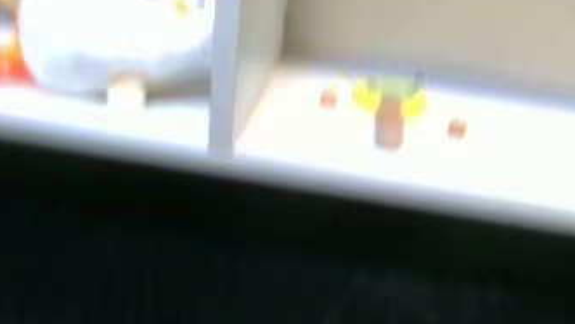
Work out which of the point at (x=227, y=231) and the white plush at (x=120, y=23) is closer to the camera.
the white plush at (x=120, y=23)
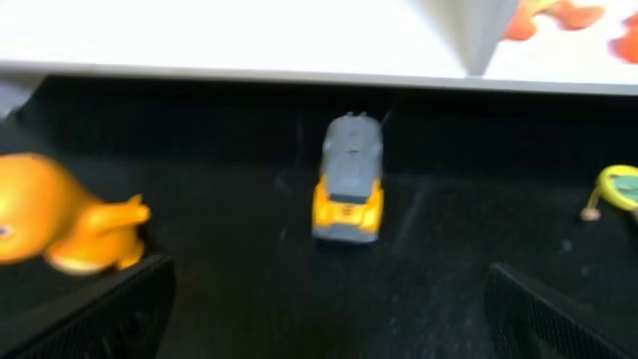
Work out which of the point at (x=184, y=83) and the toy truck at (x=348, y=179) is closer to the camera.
the toy truck at (x=348, y=179)
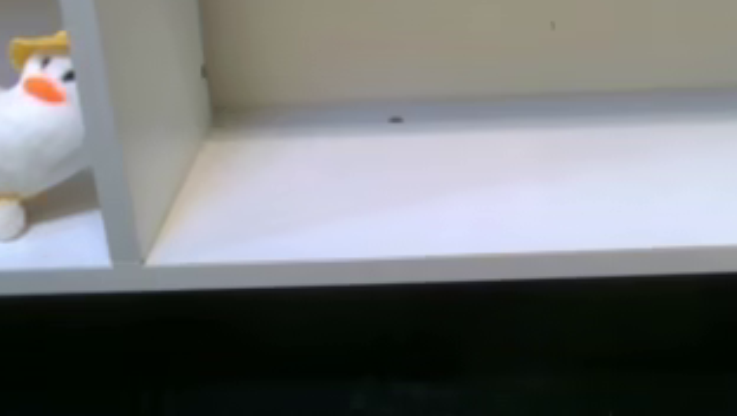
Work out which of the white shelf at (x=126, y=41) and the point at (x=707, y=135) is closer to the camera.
the white shelf at (x=126, y=41)
